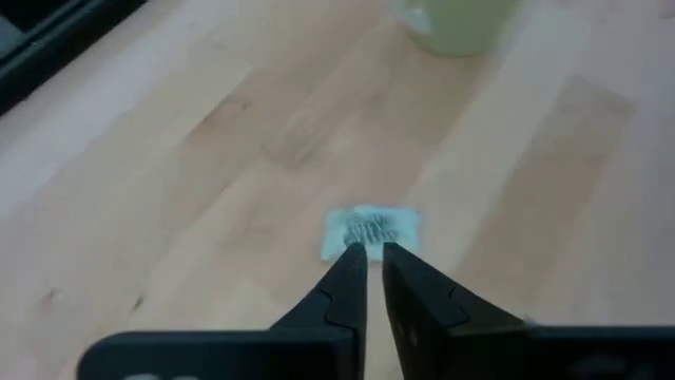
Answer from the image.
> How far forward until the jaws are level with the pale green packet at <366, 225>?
9 cm.
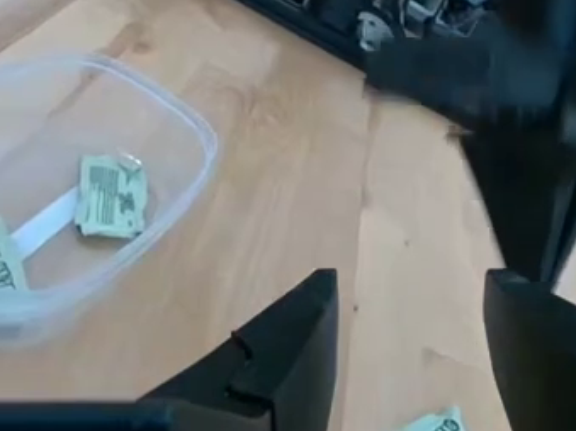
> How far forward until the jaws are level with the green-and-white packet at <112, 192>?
16 cm.
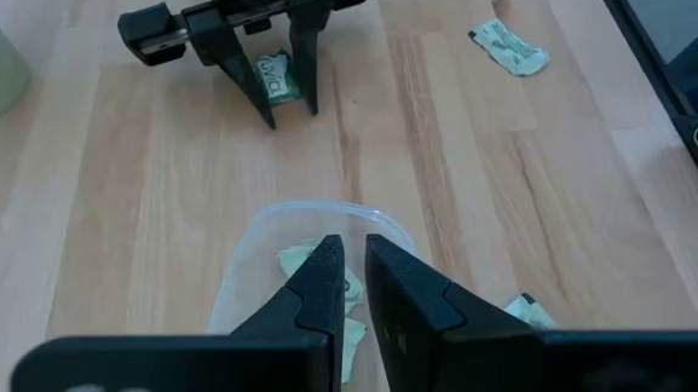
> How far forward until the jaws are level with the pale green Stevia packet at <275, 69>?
22 cm.
